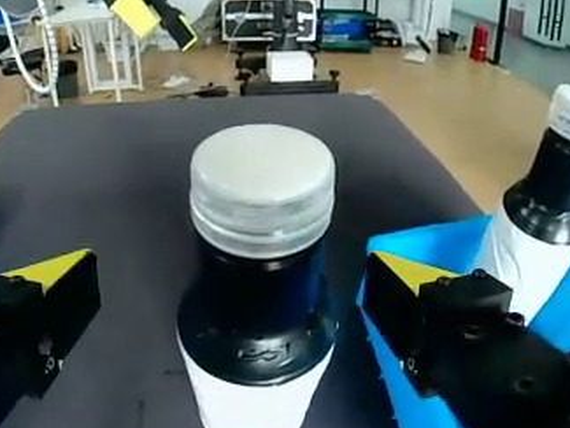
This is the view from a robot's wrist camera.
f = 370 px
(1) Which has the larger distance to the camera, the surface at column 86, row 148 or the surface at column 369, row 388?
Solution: surface at column 86, row 148
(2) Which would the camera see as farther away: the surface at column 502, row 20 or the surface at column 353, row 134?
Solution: surface at column 502, row 20
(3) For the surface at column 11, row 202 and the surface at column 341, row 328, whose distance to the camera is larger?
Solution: surface at column 11, row 202
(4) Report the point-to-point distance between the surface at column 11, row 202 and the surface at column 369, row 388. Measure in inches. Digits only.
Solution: 16.4
